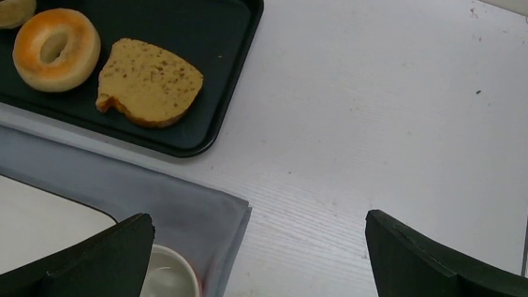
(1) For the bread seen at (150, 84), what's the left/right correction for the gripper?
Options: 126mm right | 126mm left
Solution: 126mm left
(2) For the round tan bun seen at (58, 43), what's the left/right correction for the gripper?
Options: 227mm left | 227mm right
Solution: 227mm left
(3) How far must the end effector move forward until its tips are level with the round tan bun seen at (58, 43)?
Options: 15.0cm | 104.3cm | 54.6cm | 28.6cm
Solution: 28.6cm
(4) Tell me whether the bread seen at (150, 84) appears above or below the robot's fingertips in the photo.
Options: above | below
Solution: above
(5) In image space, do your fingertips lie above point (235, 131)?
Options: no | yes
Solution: no
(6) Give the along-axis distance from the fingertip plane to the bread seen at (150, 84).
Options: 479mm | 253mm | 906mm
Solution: 253mm
